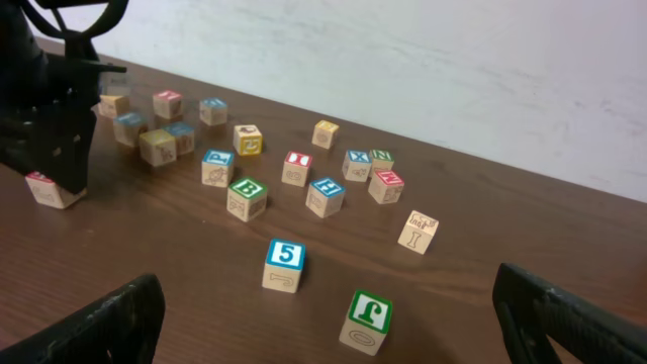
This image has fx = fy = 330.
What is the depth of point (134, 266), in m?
0.27
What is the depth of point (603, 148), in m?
0.53
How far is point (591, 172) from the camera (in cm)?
55.6
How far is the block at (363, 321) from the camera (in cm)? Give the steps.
Actual size ≈ 3.1 cm
Endpoints: (347, 315), (388, 331)
Apparent size = √((388 - 347)² + (331 - 315)²) = 44 px
Depth = focal length · actual size / apparent size = 330 · 3.1 / 44 = 23.2 cm
